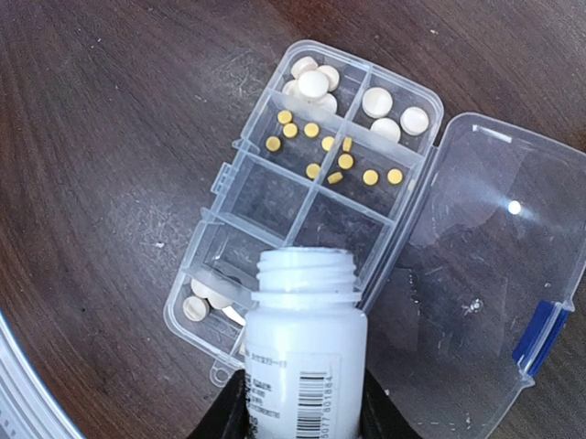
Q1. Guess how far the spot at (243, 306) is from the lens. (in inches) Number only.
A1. 4.7

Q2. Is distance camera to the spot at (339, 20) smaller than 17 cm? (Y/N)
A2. Y

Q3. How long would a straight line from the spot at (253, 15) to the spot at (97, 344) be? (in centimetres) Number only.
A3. 19.1

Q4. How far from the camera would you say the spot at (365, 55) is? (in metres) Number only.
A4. 0.123

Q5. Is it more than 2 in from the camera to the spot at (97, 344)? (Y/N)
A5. Y

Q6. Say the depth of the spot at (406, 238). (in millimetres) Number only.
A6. 114

